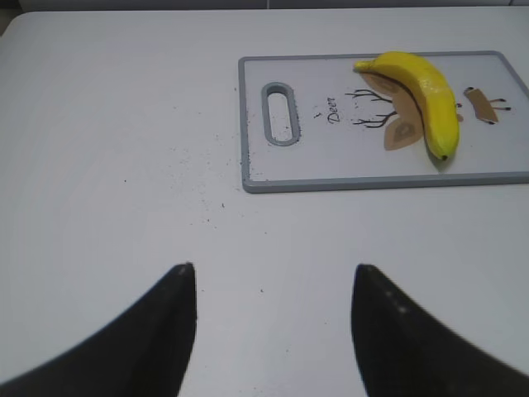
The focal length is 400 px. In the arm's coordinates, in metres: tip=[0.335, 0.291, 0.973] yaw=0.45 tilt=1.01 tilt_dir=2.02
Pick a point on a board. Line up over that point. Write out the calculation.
Board: at (248, 178)
Going straight down, the gripper lands: below the image
Offset right in the image: about -0.022 m
Offset up in the image: about 0.219 m
Image right, in the arm's axes = (cos(yaw), sin(yaw)) = (cos(0.45), sin(0.45)) = (0.900, 0.435)
Image up, in the arm's axes = (-sin(yaw), cos(yaw)) = (-0.435, 0.900)
Move = offset right * image right + offset up * image up = -0.022 * (0.900, 0.435) + 0.219 * (-0.435, 0.900) = (-0.115, 0.188) m
New position = tip + move = (0.335, 0.291) + (-0.115, 0.188) = (0.220, 0.479) m
Distance to move = sqrt((-0.115)^2 + 0.188^2) = 0.220 m
Lined up already (within 0.02 m)? 0.220 >= 0.02, so no
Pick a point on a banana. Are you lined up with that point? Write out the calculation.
Banana: at (425, 98)
Going straight down, the gripper lands: below the image
Offset right in the image: about 0.176 m
Offset up in the image: about 0.311 m
Image right, in the arm's axes = (cos(yaw), sin(yaw)) = (cos(0.45), sin(0.45)) = (0.900, 0.435)
Image up, in the arm's axes = (-sin(yaw), cos(yaw)) = (-0.435, 0.900)
Move = offset right * image right + offset up * image up = 0.176 * (0.900, 0.435) + 0.311 * (-0.435, 0.900) = (0.023, 0.356) m
New position = tip + move = (0.335, 0.291) + (0.023, 0.356) = (0.358, 0.647) m
Distance to move = sqrt(0.023^2 + 0.356^2) = 0.357 m
Lined up (within 0.02 m)? 0.357 >= 0.02, so no
